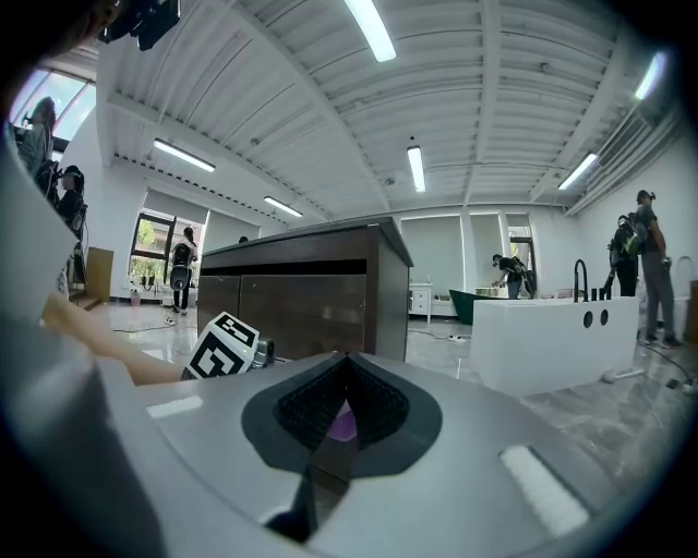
Compare the depth of the surface at [347, 338] and the surface at [410, 209]; which is closer to the camera?

The surface at [347, 338]

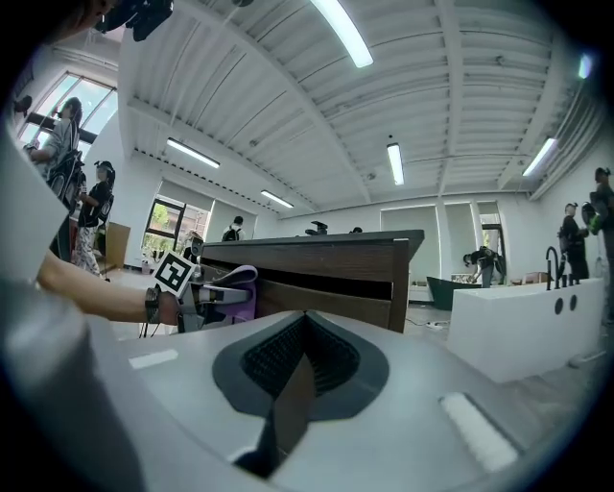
Compare the depth of the surface at [438, 225] and the surface at [403, 163]; which is closer to the camera?

The surface at [403, 163]

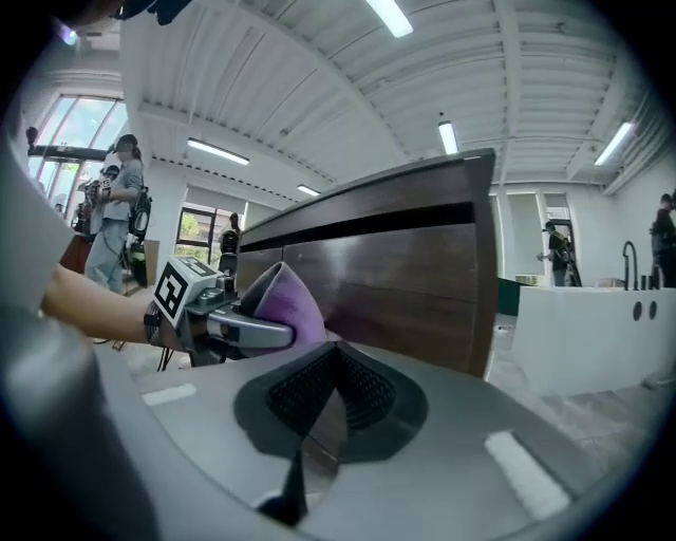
Compare the depth of the surface at [344, 244] and the surface at [410, 299]; which is closer to the camera?

The surface at [410, 299]

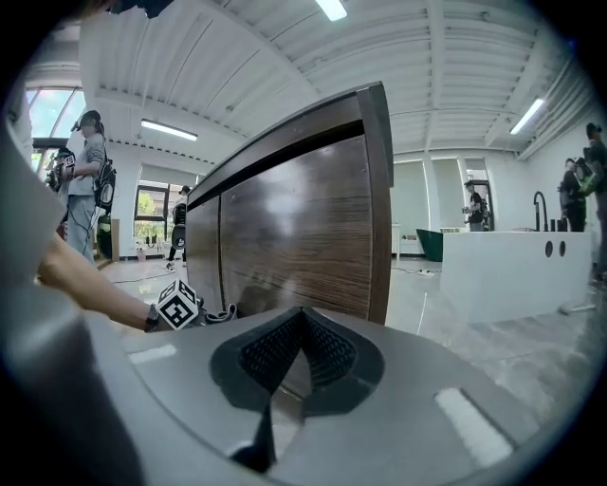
Compare the depth of the surface at [395, 225] and the surface at [352, 298]; which is closer to the camera?

The surface at [352, 298]

